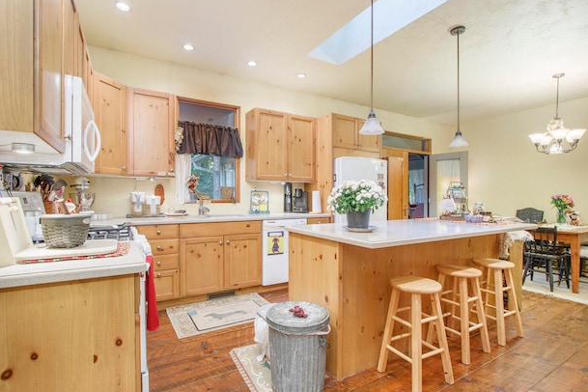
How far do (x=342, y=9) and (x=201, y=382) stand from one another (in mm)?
3183

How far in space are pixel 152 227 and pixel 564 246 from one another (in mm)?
5354

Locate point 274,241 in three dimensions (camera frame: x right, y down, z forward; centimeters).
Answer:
(-24, 58, 375)

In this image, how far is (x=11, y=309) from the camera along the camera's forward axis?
1.00m

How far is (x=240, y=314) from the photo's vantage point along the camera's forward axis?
3022 mm

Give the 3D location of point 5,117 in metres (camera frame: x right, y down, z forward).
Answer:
(-0.91, -0.25, 0.94)

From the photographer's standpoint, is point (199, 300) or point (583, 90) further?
point (583, 90)

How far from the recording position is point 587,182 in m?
4.83

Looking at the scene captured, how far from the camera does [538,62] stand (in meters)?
3.67

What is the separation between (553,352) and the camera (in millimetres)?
2257

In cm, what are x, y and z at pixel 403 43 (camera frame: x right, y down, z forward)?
(122, -170, 331)

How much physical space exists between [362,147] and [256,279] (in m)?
2.55

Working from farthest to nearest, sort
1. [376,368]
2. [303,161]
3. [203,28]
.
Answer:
[303,161]
[203,28]
[376,368]

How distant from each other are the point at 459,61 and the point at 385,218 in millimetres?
2308

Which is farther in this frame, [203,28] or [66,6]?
[203,28]

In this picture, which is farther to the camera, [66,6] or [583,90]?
[583,90]

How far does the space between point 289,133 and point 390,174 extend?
208 centimetres

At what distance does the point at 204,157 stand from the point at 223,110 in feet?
2.43

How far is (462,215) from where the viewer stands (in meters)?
3.07

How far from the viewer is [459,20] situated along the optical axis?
2.87m

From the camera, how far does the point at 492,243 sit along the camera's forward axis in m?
2.89

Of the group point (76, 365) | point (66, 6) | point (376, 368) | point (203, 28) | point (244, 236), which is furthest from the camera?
point (244, 236)

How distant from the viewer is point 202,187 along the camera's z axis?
4030 millimetres
